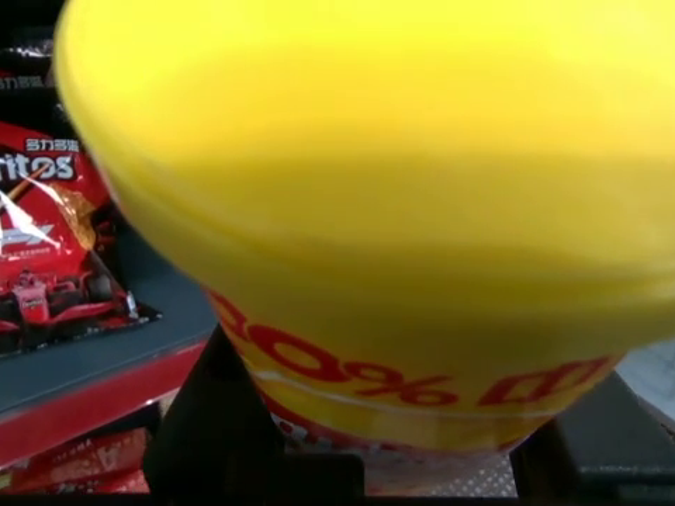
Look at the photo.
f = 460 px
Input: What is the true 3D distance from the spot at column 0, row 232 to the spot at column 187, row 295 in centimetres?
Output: 17.9 centimeters
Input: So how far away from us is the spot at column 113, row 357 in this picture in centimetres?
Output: 43.9 centimeters
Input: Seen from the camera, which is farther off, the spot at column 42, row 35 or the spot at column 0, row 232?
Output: The spot at column 42, row 35
